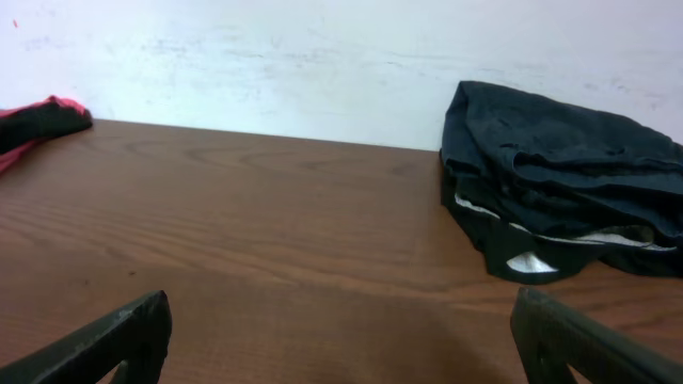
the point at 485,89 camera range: 0.510 m.
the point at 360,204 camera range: 0.451 m.
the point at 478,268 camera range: 0.355 m.
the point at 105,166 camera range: 0.515 m.
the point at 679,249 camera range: 0.332 m.
